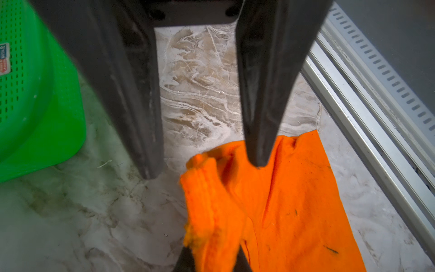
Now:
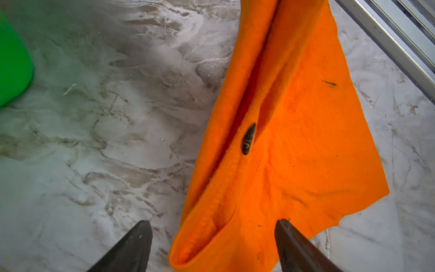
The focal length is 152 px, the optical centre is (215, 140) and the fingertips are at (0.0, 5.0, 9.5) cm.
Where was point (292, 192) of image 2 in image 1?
out of view
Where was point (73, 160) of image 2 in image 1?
[84, 231]
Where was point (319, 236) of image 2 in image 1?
out of view
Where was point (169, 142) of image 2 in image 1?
[171, 240]
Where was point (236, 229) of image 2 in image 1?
out of view
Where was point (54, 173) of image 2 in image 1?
[64, 238]
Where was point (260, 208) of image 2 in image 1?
out of view
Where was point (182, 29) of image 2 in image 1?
[210, 136]
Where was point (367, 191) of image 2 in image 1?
out of view
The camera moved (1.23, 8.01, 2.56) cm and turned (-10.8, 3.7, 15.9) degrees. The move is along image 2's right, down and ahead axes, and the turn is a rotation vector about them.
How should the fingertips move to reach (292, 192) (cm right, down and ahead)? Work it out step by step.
In image 1: out of view, so can't triangulate
Estimated depth ≈ 15.3 cm
Right of the camera ≈ 7.7 cm
Down from the camera ≈ 4.9 cm
From the fingertips = (right, down, depth) - fingertips = (7.7, 4.9, 15.3) - (0.0, 5.0, 9.5) = (7.7, -0.1, 5.8) cm
Would closing now pinch that exact spot? no
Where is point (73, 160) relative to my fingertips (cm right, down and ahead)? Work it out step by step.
In image 1: (84, 231)
Lens distortion: small
Without the rotation = (84, 231) rotated by (10.8, -3.7, -15.9) degrees = (107, 230)
Parallax in y = 230 - 160 = 70 px
Pixels from centre = 230 - 140 = 90 px
Depth = (focal length * move down - pixels from centre * move ahead) / parallax = (152 * 8.01 - 90 * 2.56) / 70 = (1217.52 - 230.4) / 70 = 987.12 / 70 = 14.1 cm
Right of the camera ≈ -13.1 cm
Down from the camera ≈ 1.7 cm
From the fingertips = (right, down, depth) - fingertips = (-13.1, 1.7, 14.1) - (0.0, 5.0, 9.5) = (-13.1, -3.3, 4.6) cm
Would closing now pinch that exact spot? no
